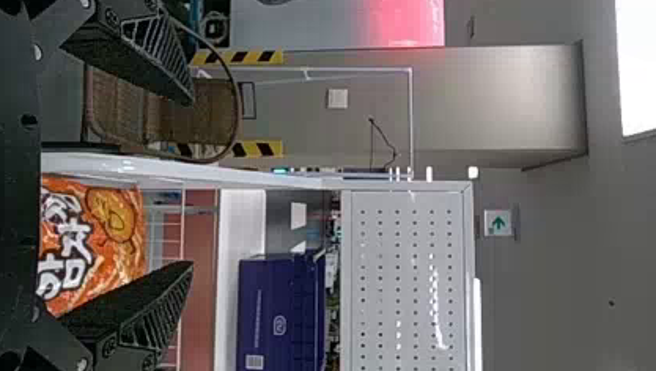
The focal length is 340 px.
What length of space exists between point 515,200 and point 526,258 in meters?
0.495

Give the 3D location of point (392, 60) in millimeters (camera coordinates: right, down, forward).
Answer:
(420, -814, 2208)

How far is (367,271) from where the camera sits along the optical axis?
46.7cm

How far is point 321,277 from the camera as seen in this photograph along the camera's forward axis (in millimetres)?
1569

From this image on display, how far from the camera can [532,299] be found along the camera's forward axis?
2623 mm

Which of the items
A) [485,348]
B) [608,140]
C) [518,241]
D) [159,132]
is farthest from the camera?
[485,348]

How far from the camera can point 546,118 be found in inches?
81.32

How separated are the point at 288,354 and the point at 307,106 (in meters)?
1.494

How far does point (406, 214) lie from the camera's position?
1.543 feet

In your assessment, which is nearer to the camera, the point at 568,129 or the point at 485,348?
the point at 568,129

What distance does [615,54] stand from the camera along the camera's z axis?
6.037 ft

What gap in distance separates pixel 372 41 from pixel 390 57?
0.700 feet

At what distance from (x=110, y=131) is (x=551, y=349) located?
2936 millimetres

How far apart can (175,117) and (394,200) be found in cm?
131.8

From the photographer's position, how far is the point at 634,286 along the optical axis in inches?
67.57

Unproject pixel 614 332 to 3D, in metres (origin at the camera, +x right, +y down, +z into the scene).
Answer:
(1.544, 0.794, 1.837)

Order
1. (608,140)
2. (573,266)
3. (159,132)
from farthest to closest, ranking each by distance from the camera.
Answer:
(573,266) → (608,140) → (159,132)

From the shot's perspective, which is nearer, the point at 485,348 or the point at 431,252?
the point at 431,252

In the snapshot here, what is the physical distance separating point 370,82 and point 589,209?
5.043 ft

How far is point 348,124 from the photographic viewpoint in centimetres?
219.7

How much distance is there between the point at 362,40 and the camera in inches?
91.55

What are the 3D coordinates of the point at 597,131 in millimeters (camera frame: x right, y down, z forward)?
(1569, -317, 1973)
